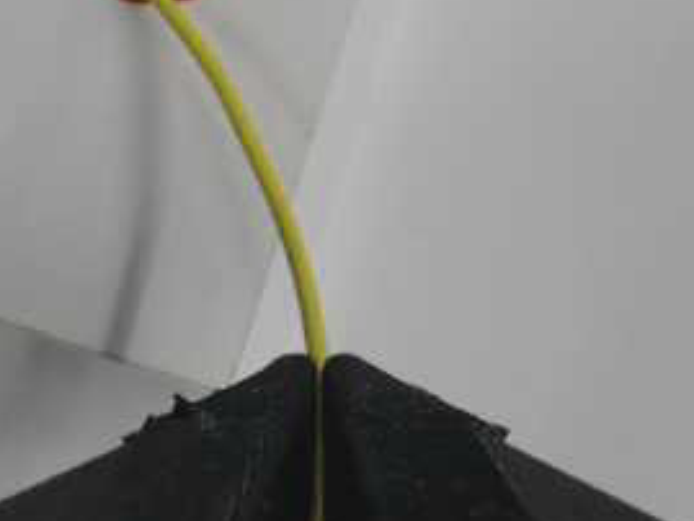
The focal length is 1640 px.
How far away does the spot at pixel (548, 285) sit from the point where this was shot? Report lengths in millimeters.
220 millimeters from the camera.

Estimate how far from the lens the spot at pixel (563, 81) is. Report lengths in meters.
Depth: 0.222 meters.

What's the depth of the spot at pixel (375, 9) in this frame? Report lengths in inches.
Roughly 8.6 inches from the viewpoint.

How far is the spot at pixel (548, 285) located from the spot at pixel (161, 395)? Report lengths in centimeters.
It's about 5.4 centimeters.

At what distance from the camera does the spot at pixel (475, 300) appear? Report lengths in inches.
The depth is 8.6 inches.

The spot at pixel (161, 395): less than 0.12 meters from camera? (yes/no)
no

